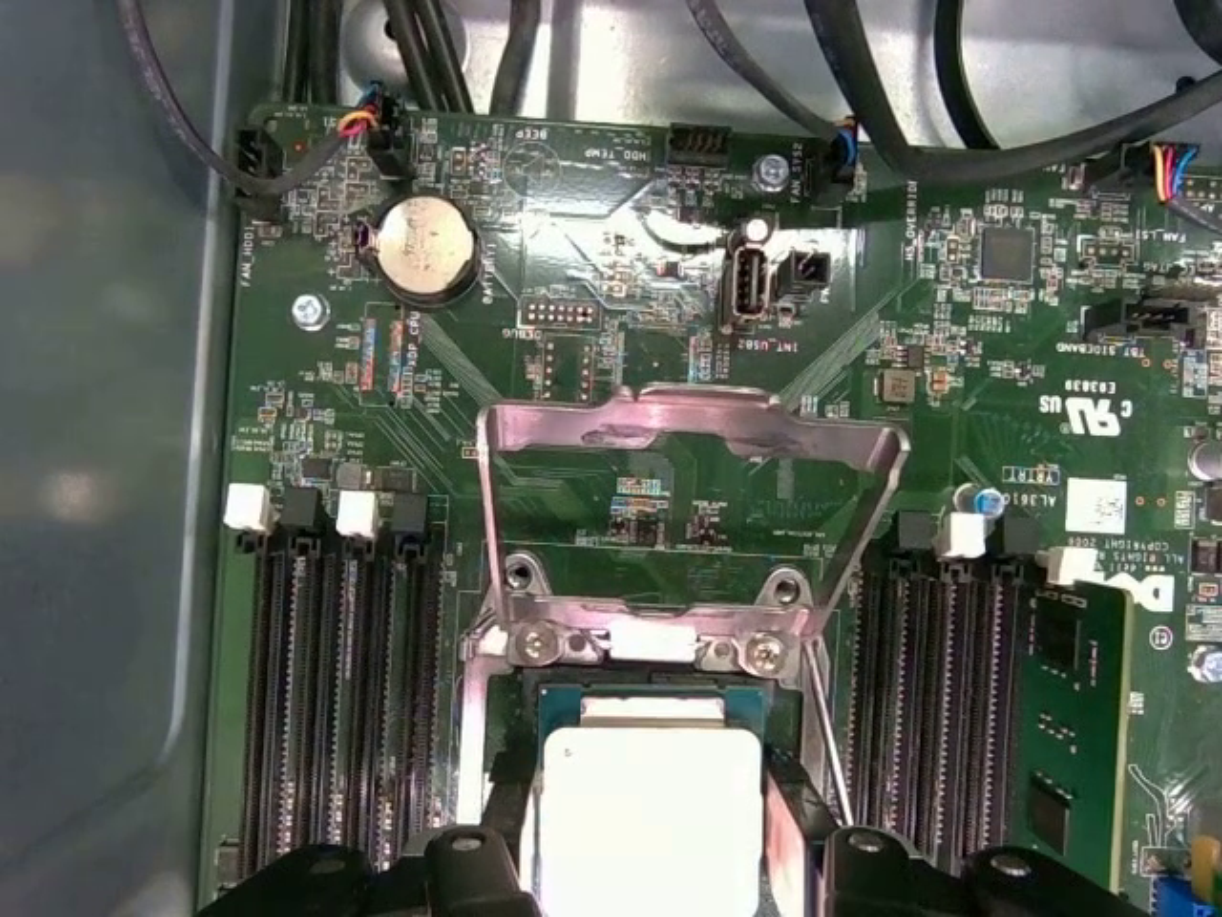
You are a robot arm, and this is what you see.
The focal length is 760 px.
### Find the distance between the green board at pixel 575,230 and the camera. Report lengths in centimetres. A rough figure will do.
Around 16 cm.

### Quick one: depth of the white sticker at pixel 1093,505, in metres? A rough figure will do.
It's about 0.16 m away.

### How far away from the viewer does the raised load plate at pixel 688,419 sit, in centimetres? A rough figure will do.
Depth: 16 cm.

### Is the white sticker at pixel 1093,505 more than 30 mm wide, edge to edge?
Nope.

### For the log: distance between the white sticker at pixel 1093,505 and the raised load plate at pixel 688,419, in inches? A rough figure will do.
It comes to 4 in.

